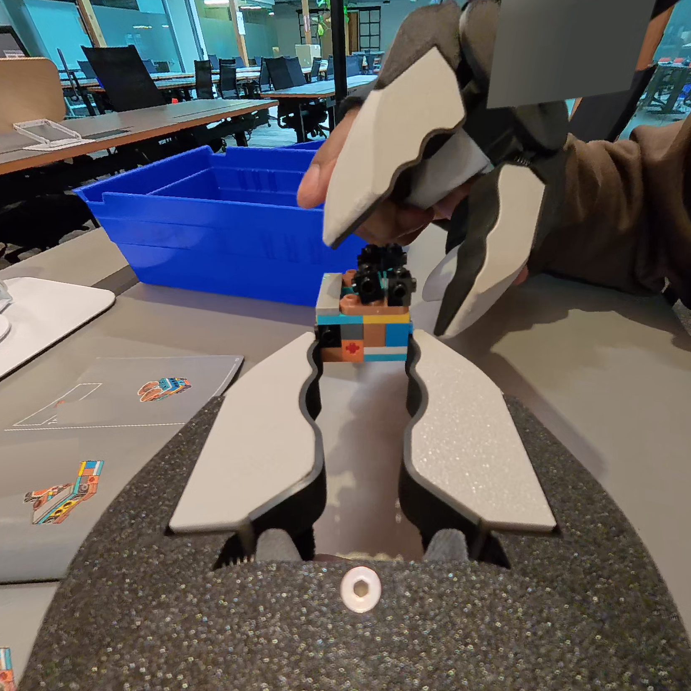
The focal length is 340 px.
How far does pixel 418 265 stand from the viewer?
41.7 centimetres

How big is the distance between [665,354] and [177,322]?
44.6cm

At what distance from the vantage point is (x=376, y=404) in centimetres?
24.9

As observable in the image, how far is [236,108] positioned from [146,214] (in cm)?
271.6

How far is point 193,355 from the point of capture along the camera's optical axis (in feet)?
0.995

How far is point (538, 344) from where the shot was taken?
11.50 inches

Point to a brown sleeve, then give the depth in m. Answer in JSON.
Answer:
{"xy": [658, 218], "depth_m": 0.281}

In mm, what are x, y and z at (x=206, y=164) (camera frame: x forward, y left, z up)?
(485, 189, 246)

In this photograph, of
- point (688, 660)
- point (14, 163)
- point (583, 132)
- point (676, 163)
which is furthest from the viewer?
point (14, 163)

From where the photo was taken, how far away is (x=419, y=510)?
0.231 feet

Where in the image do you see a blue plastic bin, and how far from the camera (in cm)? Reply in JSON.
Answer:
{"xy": [206, 227], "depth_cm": 32.0}

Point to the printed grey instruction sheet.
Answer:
(93,414)

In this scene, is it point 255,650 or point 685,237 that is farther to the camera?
point 685,237

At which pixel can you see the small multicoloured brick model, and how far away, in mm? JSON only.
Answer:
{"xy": [364, 323], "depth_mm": 118}

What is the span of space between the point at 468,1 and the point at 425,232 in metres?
0.355

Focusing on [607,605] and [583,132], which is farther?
[583,132]

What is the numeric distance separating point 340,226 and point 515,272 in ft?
0.251

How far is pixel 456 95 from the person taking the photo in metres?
0.136

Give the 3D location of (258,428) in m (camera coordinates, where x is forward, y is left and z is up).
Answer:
(0.083, 0.021, -0.021)

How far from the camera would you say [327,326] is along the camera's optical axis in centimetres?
12.0

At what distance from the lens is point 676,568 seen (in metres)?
0.155

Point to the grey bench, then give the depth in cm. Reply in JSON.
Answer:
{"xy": [593, 392], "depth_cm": 24.6}
